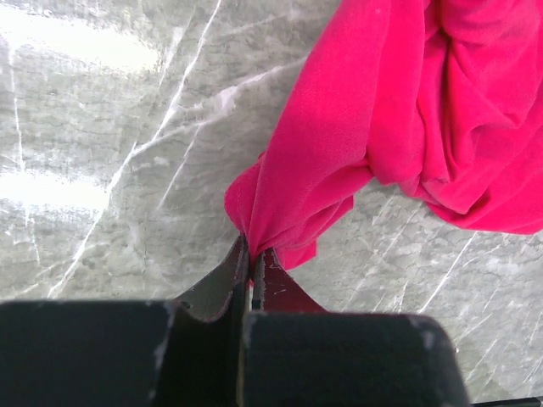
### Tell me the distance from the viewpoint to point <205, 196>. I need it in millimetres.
Roughly 218 millimetres.

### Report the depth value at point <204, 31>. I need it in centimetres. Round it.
19 centimetres or so.

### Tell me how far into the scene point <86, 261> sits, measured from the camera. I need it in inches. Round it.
I'd say 8 inches.

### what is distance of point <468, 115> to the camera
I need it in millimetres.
About 230 millimetres.

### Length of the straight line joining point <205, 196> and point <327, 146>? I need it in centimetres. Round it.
About 9 centimetres.

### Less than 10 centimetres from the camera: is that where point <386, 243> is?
Nope

